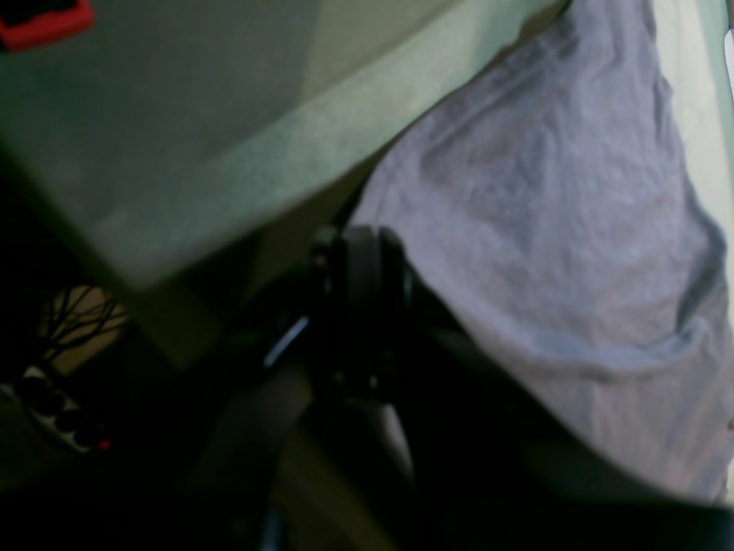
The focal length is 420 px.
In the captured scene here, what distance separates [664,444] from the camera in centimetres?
41.8

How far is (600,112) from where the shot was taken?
1.120ft

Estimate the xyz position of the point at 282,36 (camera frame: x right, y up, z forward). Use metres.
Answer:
(-0.037, 0.103, 0.178)

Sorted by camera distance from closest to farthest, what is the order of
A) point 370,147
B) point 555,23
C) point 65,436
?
point 370,147
point 555,23
point 65,436

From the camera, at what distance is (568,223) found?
0.31 m

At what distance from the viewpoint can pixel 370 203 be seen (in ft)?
0.67

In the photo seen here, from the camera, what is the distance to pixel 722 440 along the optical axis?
19.41 inches

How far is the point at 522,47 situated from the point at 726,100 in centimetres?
45.1

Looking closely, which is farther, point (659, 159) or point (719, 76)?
point (719, 76)

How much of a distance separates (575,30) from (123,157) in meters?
0.33

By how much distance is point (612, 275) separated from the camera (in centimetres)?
35.4

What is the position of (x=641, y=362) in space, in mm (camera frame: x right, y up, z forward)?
(250, -79, 388)

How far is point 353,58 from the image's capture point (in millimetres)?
199

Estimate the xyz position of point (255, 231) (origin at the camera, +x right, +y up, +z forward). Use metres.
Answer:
(-0.046, 0.018, 0.170)

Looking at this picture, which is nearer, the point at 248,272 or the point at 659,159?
the point at 248,272

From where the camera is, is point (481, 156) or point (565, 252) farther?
point (565, 252)

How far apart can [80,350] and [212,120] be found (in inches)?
28.88

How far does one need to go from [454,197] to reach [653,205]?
27.2 centimetres

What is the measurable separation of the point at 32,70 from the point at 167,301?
8.4 cm

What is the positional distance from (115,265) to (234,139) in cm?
6.6

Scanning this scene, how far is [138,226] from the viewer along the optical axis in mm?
143

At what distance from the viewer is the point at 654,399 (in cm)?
40.4

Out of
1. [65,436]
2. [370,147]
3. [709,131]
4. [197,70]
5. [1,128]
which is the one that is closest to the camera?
[1,128]
